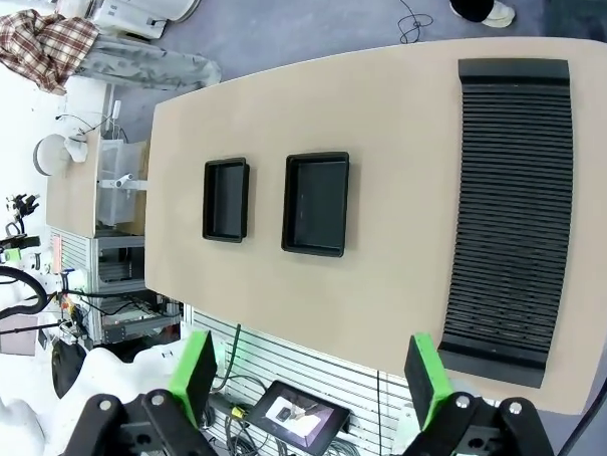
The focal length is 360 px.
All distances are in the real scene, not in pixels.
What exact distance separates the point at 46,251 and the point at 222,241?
227.9 cm

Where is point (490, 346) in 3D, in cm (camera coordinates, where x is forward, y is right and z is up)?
(48.0, 28.7, -17.9)

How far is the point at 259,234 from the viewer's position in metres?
0.788

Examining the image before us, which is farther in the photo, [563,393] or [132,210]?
[132,210]

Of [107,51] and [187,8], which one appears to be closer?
[107,51]

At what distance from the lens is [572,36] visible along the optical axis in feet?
3.022

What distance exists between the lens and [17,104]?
2391 millimetres

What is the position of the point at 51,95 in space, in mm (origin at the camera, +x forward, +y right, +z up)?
(2670, -2403, 1287)

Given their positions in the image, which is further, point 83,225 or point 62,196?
point 62,196

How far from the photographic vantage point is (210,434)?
3.731ft

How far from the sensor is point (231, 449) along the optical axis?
1.051 m

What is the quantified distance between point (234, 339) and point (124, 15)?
2710mm

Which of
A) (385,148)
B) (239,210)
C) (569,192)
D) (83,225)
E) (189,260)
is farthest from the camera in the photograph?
(83,225)

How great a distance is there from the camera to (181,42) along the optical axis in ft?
8.197

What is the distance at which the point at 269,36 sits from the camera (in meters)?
1.937

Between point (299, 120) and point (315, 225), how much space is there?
22.2 cm

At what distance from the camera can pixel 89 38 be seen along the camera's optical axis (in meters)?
1.449

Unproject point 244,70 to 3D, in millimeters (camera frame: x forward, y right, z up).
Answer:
(2048, -363, 967)

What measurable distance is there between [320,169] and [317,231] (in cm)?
12.1

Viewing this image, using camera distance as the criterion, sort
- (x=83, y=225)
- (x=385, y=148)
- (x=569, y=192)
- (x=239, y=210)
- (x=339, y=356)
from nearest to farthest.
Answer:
(x=569, y=192), (x=385, y=148), (x=339, y=356), (x=239, y=210), (x=83, y=225)

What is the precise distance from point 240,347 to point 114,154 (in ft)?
5.204

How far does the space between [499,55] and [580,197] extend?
26.0cm

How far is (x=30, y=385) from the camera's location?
225.8 cm
